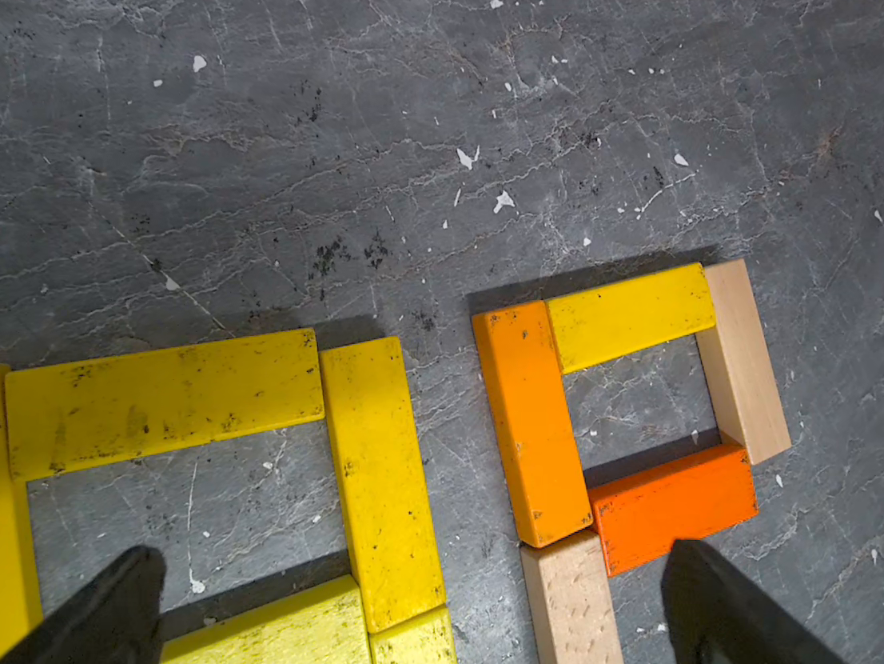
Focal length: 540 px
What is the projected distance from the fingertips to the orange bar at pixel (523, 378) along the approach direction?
11.2cm
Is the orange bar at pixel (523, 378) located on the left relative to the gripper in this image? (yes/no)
No
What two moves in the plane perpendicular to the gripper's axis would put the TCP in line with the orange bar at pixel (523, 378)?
Right 4.3cm, down 4.0cm
